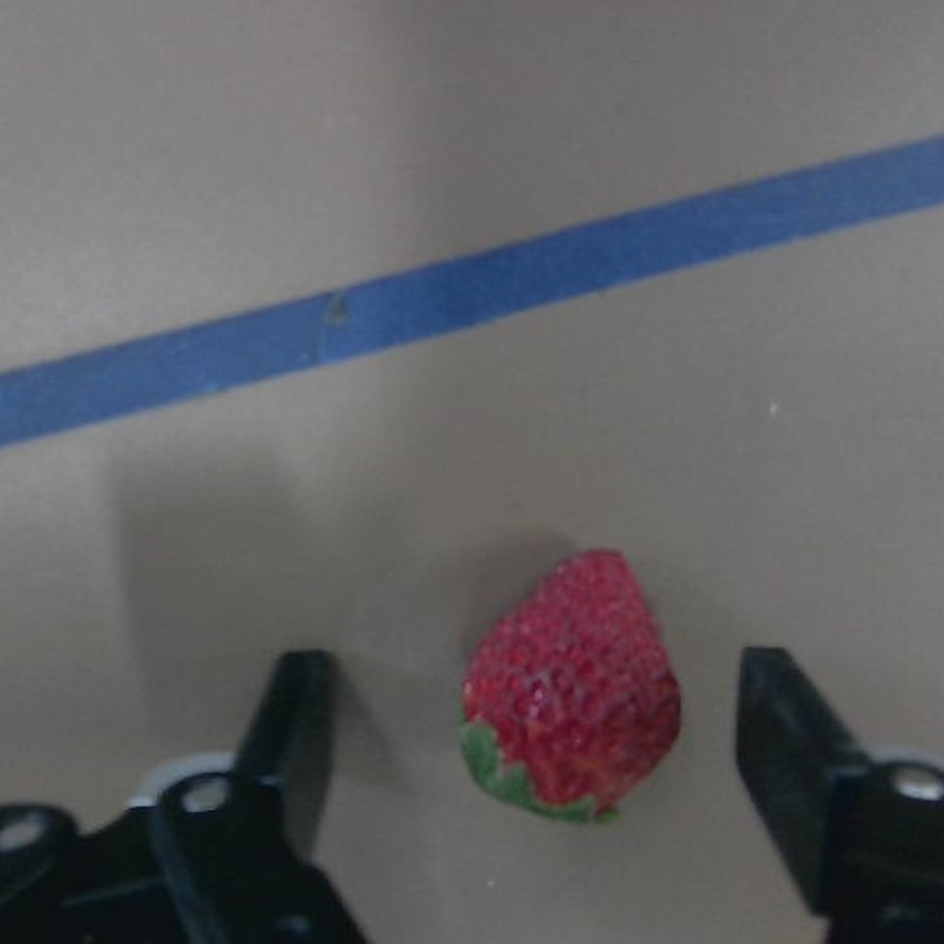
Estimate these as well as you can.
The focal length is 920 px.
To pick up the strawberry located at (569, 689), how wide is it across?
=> 3.5 cm
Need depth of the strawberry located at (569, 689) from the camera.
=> 12.9 cm
